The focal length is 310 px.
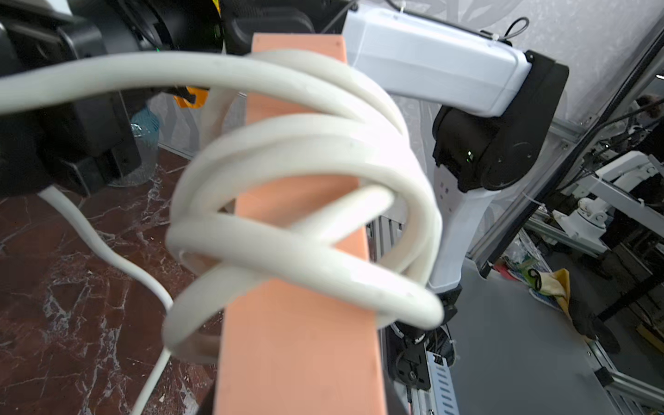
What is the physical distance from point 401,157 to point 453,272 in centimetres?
43.6

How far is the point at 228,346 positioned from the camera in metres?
0.057

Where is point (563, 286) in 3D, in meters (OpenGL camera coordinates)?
(0.586, -0.185, -0.867)

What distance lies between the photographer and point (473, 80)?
0.899 ft

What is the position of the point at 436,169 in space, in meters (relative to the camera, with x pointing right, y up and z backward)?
(0.126, 0.046, -0.392)

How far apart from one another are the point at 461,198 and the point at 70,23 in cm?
36.5

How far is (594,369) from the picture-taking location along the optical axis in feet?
2.473

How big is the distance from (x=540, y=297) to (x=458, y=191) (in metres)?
0.686

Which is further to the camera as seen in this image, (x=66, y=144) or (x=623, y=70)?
(x=623, y=70)

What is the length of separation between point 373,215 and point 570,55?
2.543ft

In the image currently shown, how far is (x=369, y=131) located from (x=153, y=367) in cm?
44.6

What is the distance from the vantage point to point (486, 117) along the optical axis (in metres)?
0.319

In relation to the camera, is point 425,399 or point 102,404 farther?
point 425,399

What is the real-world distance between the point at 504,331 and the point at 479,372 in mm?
160

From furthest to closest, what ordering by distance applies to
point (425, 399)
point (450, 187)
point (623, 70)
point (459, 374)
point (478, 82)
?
point (623, 70) → point (459, 374) → point (425, 399) → point (450, 187) → point (478, 82)

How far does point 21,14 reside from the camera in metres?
0.107

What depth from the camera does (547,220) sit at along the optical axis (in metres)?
1.308

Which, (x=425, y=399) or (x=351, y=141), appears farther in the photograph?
(x=425, y=399)

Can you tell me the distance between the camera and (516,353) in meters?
0.685

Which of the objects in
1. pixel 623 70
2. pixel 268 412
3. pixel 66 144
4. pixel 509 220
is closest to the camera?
pixel 268 412

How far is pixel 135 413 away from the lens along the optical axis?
0.337 m

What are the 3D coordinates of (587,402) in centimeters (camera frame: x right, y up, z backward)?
(48.8, -34.9, -67.1)

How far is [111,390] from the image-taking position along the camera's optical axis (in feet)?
1.161
